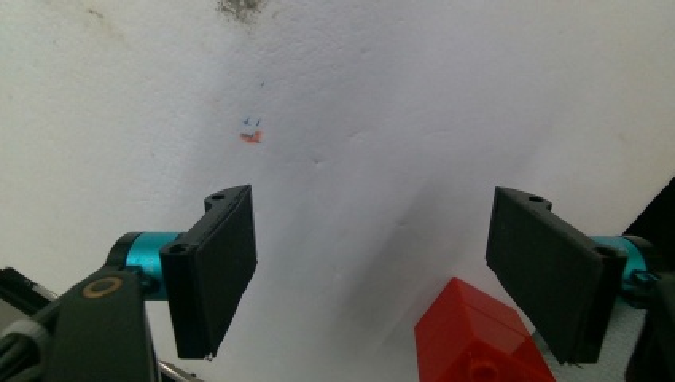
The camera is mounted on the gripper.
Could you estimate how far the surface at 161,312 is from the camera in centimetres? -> Approx. 17.2 cm
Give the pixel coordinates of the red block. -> 478,338
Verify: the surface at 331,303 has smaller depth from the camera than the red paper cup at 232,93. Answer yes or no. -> No red paper cup in view
